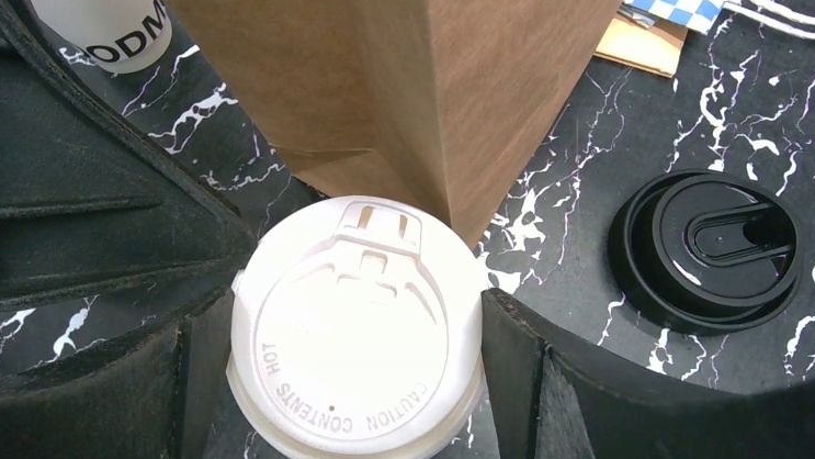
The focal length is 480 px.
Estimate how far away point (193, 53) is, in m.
0.335
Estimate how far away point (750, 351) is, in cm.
24.6
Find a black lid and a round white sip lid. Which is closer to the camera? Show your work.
Black lid: pixel (703, 234), depth ≈ 23.9 cm
Round white sip lid: pixel (354, 366), depth ≈ 13.6 cm
Compare the depths: 13.6 < 23.9
Closer to the camera: round white sip lid
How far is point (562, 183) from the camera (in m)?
0.284
